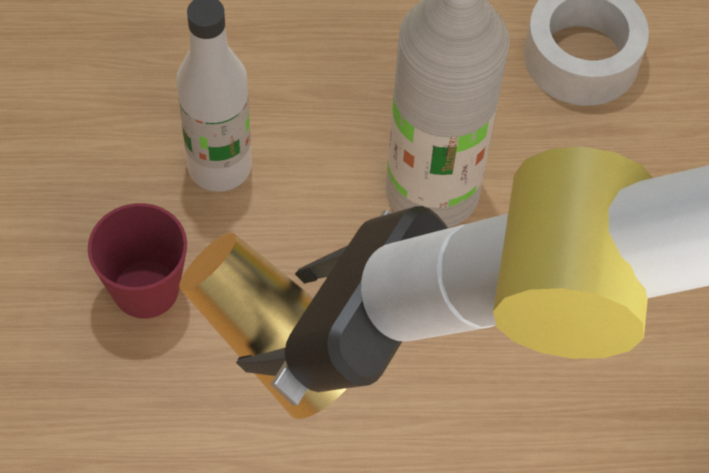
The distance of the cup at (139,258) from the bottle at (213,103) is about 0.17 meters.
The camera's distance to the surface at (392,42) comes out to 1.51 meters.
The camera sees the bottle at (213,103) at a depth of 1.29 meters.
